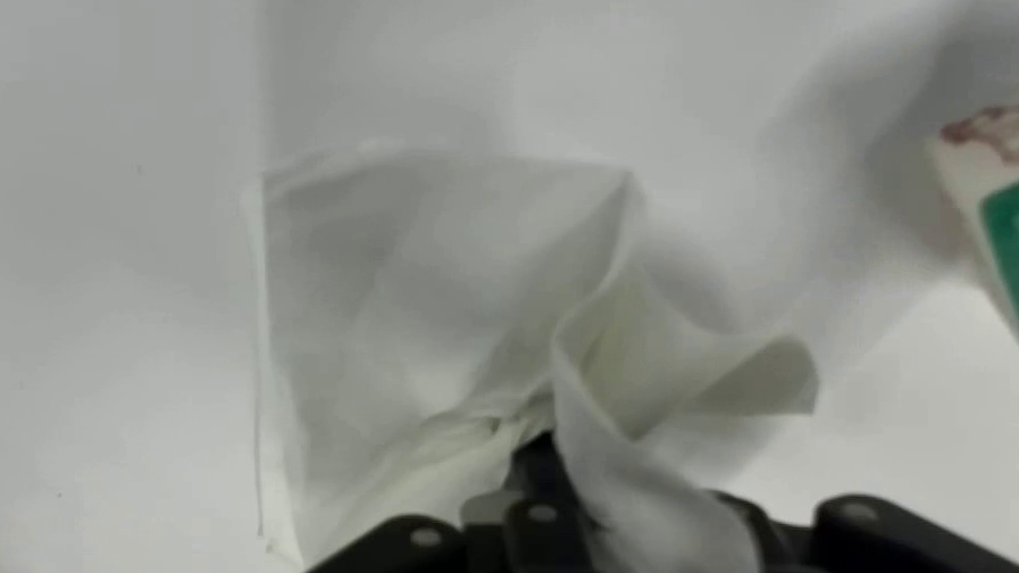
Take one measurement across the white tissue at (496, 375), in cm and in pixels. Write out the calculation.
True size ≈ 10.0 cm
Opposite edges: (261, 308), (723, 440)
Apparent size = √((723 − 261)² + (440 − 308)²) = 480 px
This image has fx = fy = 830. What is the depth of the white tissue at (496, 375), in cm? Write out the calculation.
Distance from the camera = focal length × true size / apparent size = 830 × 10.0 / 480 = 17.3 cm
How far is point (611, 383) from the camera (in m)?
0.162
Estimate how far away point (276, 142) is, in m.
0.160
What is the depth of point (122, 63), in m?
0.159
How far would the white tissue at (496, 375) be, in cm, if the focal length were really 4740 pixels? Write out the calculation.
Distance from the camera = focal length × true size / apparent size = 4740 × 10.0 / 480 = 98.8 cm
